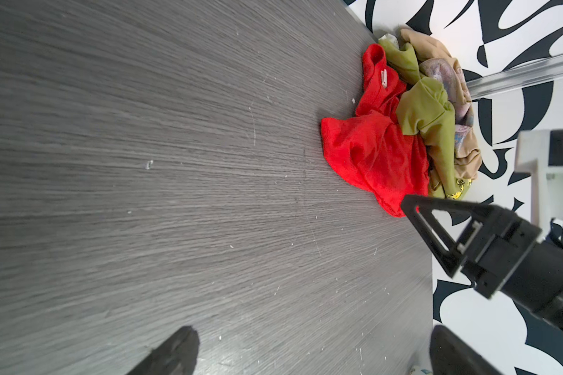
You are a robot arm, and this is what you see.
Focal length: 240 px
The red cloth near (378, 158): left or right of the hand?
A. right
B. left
A.
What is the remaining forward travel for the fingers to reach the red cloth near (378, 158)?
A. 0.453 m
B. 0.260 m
B.
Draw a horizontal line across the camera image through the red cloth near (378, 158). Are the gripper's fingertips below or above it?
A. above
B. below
B.
